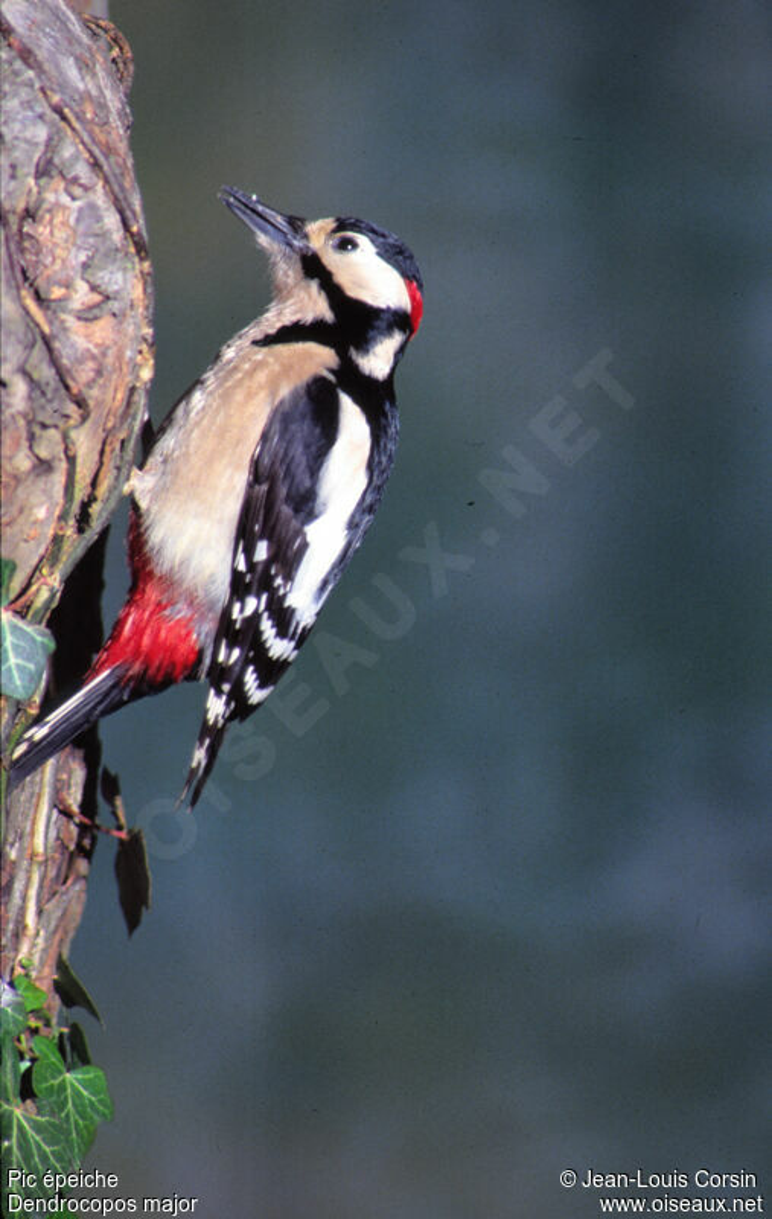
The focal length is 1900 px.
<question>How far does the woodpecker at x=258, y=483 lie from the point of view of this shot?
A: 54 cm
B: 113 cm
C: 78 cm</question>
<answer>A</answer>
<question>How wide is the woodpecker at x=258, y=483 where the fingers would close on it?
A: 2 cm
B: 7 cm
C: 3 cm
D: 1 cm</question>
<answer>B</answer>
